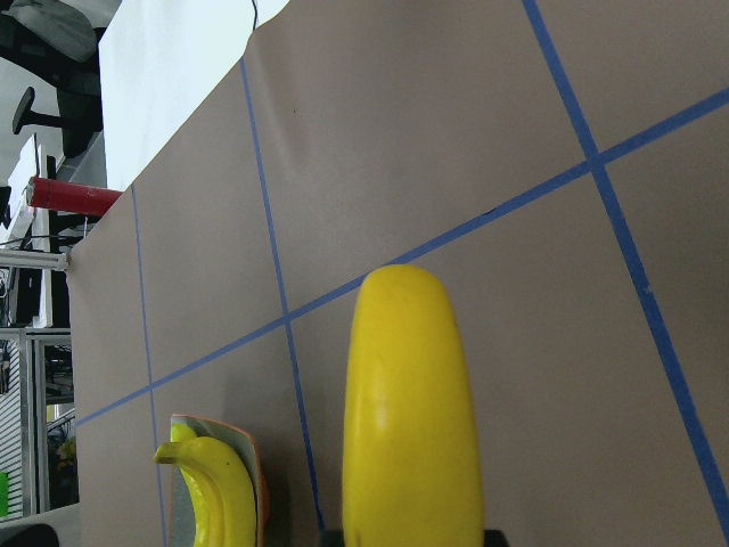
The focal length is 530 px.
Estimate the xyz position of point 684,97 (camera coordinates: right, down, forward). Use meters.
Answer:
(0.220, -0.120, 0.361)

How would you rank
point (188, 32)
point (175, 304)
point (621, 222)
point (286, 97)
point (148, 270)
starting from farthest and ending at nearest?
point (188, 32) → point (148, 270) → point (175, 304) → point (286, 97) → point (621, 222)

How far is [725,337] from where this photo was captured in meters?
0.336

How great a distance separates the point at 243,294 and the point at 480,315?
38.3cm

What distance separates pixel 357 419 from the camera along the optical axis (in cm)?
15.1

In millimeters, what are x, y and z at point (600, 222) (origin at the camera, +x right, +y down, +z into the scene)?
(178, -37, 396)

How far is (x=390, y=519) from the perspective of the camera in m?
0.132

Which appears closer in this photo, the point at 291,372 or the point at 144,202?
the point at 291,372

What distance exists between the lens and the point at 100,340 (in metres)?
1.105

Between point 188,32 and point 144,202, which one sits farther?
point 188,32

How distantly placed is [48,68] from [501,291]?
263.4 cm

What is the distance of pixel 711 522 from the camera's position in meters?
0.334

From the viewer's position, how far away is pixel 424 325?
15.9 centimetres

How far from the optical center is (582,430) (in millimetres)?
396

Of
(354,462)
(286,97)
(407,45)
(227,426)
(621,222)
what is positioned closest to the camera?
(354,462)

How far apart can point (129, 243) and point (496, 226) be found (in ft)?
2.658

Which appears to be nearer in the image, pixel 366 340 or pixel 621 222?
pixel 366 340

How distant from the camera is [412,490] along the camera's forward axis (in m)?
0.133

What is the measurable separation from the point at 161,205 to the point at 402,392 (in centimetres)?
88.5

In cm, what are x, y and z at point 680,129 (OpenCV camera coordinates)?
(21.8, -9.8, 36.1)

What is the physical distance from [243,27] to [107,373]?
73.1cm

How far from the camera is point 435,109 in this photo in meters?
0.513

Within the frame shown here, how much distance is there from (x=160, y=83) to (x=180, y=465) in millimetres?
938
